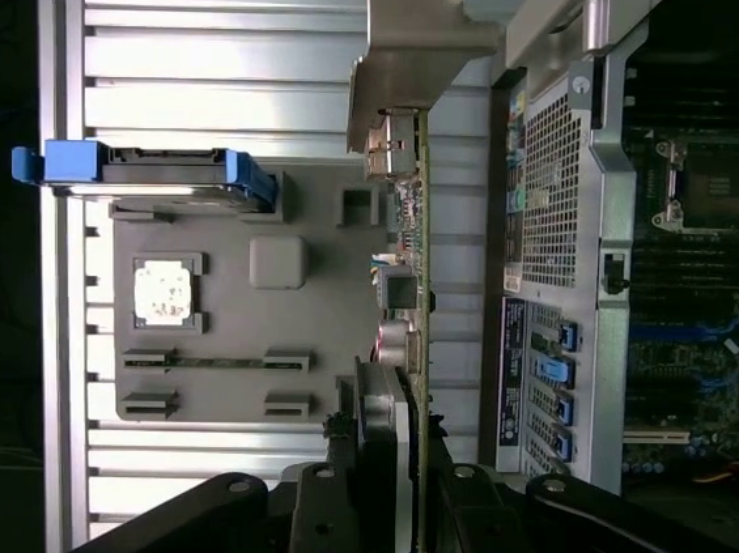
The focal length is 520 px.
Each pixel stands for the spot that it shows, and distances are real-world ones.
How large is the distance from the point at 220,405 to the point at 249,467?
0.194 ft

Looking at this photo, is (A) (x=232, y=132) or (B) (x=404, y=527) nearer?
(B) (x=404, y=527)

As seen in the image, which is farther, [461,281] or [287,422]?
[461,281]

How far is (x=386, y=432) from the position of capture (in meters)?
0.120

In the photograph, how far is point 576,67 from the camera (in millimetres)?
265

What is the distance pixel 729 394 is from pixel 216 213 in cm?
43.2

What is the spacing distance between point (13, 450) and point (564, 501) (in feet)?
5.394

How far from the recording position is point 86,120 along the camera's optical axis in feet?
1.346

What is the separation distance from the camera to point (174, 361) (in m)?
0.398

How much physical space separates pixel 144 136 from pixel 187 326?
158mm

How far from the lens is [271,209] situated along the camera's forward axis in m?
0.377

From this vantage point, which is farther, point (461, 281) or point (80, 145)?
point (461, 281)

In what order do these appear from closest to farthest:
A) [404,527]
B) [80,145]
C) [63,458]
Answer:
[404,527], [80,145], [63,458]

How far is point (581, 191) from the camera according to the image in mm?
276

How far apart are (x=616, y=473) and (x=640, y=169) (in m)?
0.244

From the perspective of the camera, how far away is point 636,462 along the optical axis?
0.414 meters

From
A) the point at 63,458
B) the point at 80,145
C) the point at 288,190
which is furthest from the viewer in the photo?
the point at 63,458

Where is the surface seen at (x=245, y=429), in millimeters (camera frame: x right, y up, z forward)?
(-104, -128, 426)

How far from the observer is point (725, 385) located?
0.415 m

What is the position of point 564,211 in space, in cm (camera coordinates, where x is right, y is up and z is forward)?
(11.1, 3.7, 29.7)

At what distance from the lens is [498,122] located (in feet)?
1.312

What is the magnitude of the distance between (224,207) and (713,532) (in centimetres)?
39.6

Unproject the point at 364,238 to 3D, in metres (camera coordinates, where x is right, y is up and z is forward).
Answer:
(-0.004, 0.030, 0.415)
